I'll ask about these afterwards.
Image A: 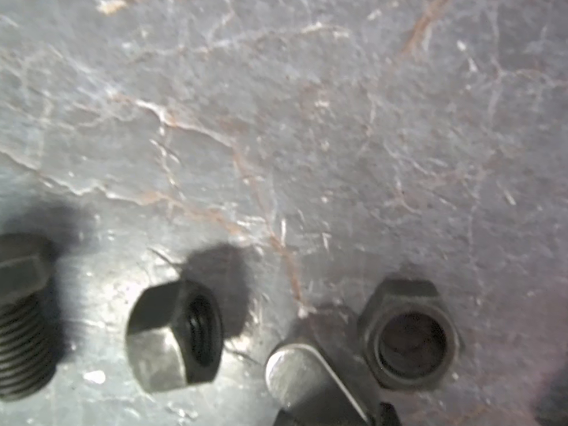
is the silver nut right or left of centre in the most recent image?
Left.
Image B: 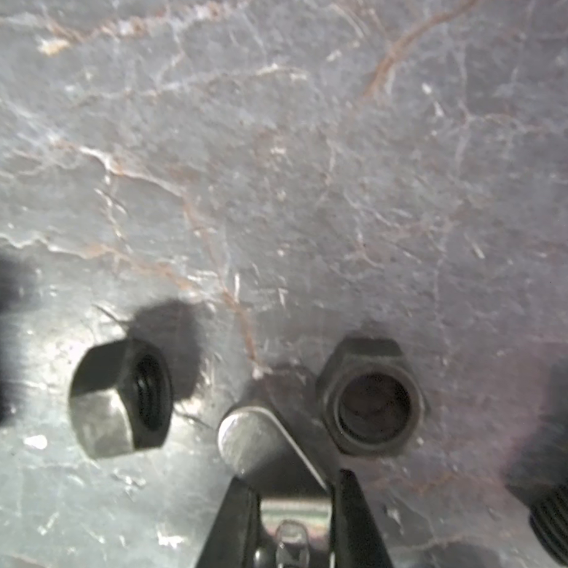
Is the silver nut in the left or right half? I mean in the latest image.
Left.
